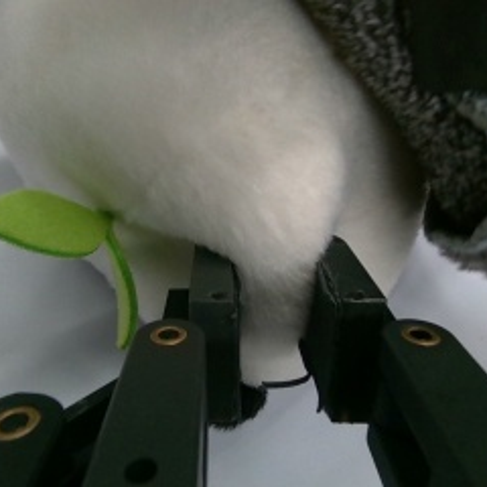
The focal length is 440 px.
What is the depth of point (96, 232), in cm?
9.3
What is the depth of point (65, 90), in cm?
10.1
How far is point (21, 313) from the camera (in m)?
0.14
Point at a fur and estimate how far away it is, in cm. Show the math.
Position in the image: (276, 335)
Edges: (116, 215), (320, 35)
Size in the image = sqrt((320 - 116)^2 + (215 - 35)^2) = 272 px
Physical size ≈ 6.0 cm
Distance from the camera = focal length * physical size / size in the image = 440 * 6.0 / 272 = 9.7 cm
